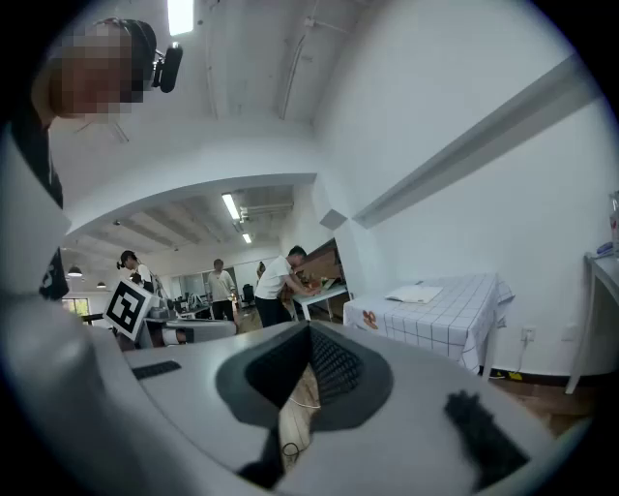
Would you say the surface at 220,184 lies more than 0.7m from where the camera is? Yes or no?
yes

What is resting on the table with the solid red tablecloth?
The tablecloth is white with a grid, not red; an open book or papers lie on it.

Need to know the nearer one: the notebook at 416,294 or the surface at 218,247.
the notebook at 416,294

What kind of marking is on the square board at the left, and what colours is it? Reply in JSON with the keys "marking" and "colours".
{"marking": "square fiducial marker pattern", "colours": ["black", "white"]}

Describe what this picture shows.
A fisheye view from a gripper shows a white-walled room with several people, some standing or working at tables, and a cloth-covered table on the right.

